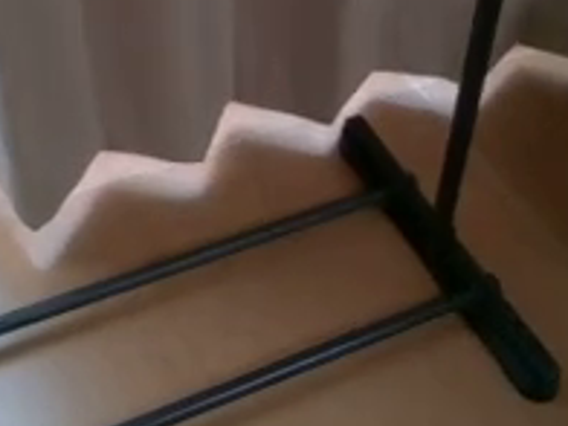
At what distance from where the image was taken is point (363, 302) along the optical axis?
101.8 centimetres

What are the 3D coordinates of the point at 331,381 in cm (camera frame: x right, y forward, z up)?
(4.4, 95.4, -16.3)

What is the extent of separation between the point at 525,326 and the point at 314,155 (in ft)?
1.12

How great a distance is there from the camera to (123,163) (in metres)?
1.14

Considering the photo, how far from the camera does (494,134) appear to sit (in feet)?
3.96

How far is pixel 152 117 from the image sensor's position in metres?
1.00

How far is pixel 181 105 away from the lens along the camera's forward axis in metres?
1.02

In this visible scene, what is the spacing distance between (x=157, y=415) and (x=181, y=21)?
38.6 cm

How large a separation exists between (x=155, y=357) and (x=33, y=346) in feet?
0.41

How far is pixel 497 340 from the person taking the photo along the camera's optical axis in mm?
960

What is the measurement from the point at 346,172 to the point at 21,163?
1.298 feet

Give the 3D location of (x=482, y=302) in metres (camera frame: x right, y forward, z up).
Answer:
(0.198, 0.978, -0.089)

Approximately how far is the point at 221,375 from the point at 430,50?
1.537ft

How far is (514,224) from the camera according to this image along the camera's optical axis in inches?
43.40

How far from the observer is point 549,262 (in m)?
1.07

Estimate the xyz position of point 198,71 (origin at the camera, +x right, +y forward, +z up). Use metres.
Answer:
(-0.095, 1.018, 0.155)

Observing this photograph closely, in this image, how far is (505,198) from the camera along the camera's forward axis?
113.1cm

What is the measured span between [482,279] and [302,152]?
298mm
